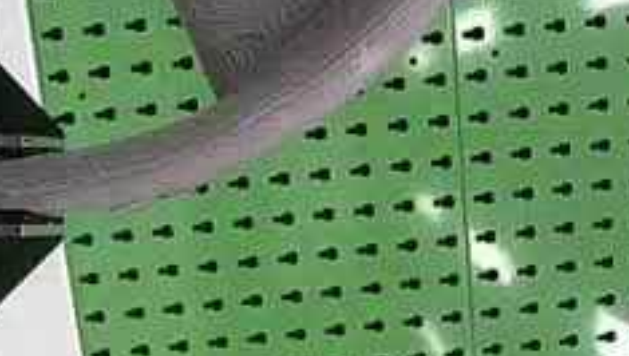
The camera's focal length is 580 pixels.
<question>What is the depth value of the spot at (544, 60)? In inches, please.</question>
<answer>28.0in</answer>
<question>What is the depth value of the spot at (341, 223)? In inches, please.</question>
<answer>28.4in</answer>
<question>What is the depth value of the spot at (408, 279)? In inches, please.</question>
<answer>28.9in</answer>
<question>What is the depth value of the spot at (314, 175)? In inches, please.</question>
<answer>28.4in</answer>
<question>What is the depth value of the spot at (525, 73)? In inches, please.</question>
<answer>28.2in</answer>
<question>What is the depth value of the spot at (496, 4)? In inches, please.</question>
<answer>27.6in</answer>
